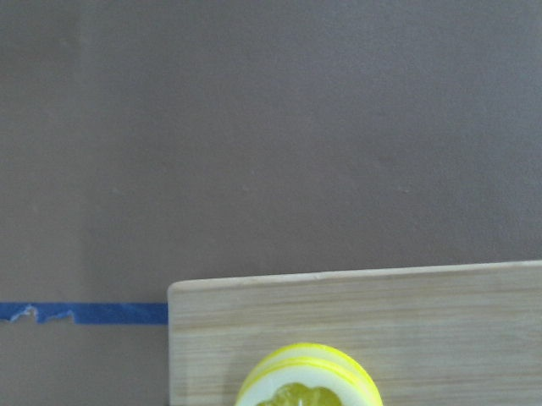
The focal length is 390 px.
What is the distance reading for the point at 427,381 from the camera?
157 millimetres

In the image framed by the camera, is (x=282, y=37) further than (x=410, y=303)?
Yes

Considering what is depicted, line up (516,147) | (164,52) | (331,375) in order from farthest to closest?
(164,52) > (516,147) > (331,375)

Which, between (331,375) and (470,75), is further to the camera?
(470,75)

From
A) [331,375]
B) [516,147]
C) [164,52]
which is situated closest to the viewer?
[331,375]

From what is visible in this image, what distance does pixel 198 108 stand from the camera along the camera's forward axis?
19.8 cm

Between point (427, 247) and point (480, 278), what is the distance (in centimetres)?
2.6

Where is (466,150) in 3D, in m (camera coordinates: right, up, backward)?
(0.091, 0.024, -0.184)

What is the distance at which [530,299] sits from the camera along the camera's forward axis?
0.518 feet

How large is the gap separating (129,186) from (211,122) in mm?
52

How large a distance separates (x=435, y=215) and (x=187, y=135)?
0.12 meters

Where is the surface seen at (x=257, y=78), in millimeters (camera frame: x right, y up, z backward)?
(-8, 62, -198)

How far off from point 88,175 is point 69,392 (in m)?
0.10

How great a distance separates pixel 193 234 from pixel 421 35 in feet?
0.49

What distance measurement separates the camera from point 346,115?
191 millimetres

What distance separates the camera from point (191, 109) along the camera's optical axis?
7.80 inches

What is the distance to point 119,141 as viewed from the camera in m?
0.20

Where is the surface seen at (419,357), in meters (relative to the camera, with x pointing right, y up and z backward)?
(0.060, -0.063, -0.158)

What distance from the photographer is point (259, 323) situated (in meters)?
0.17

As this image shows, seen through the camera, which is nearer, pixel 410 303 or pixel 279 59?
pixel 410 303

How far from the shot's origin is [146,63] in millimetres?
204

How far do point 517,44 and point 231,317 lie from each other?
187mm

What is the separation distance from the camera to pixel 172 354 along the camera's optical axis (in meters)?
0.17
